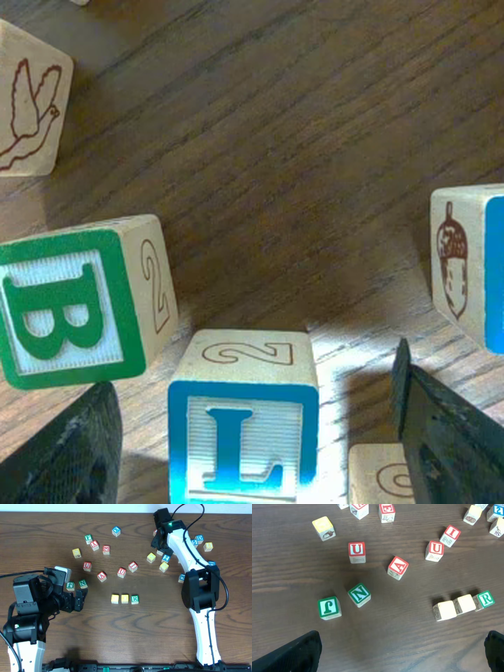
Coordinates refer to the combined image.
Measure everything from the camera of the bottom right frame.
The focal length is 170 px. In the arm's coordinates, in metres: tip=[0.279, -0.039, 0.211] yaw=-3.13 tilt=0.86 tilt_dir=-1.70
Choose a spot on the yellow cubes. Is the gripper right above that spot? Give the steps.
Yellow cubes: at (443, 610)
Going straight down, the gripper lands at: (380, 647)
Error right in the picture ≈ 0.107 m
Error up in the picture ≈ 0.061 m
Picture right, in the arm's axes = (cos(yaw), sin(yaw)) = (cos(-3.13), sin(-3.13)) = (-1.000, -0.012)
Picture up, in the arm's axes = (-sin(yaw), cos(yaw)) = (0.012, -1.000)
Move = error right × picture right + error up × picture up = 0.107 × (-1.000, -0.012) + 0.061 × (0.012, -1.000) = (-0.106, -0.062) m
Goal = tip + move = (0.279, -0.039) + (-0.106, -0.062) = (0.173, -0.101) m
Length of the move = √((-0.106)² + (-0.062)²) = 0.123 m
Lined up (within 0.02 m)? 0.123 ≥ 0.02, so no
